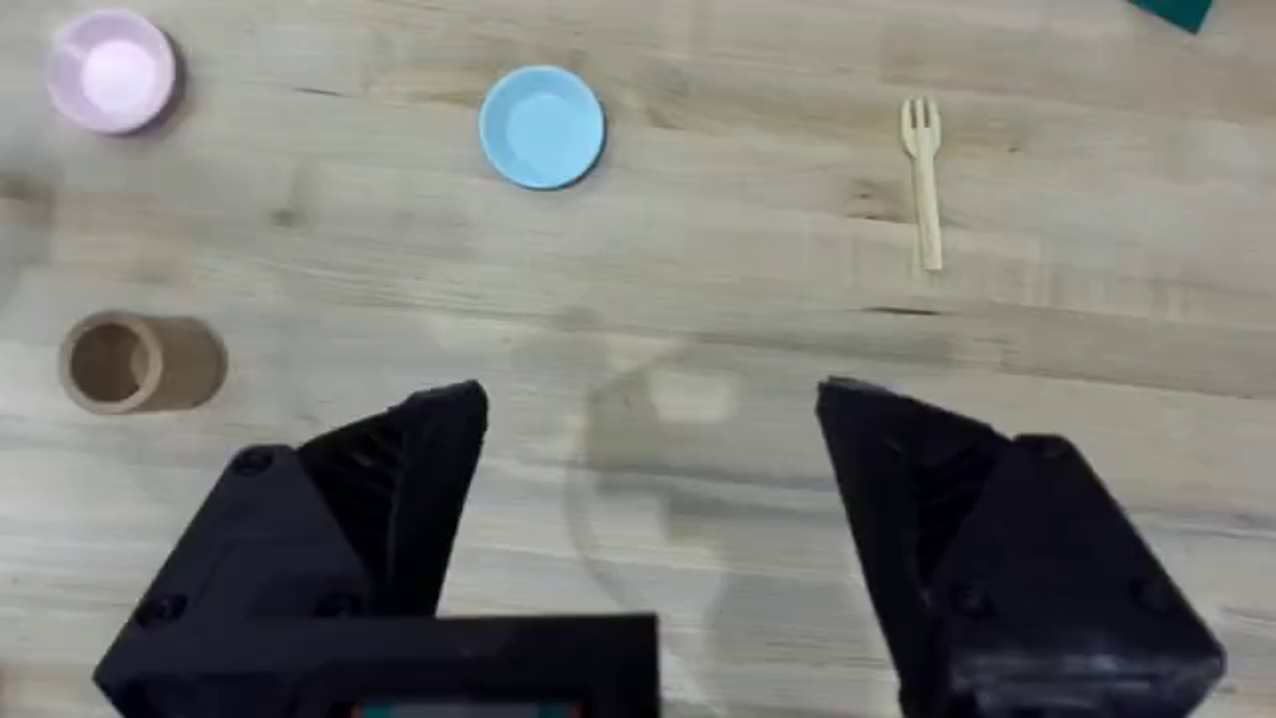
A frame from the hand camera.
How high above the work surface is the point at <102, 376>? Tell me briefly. It's 1.6 inches up.
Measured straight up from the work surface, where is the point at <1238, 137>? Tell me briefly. It's 0.0 inches up.
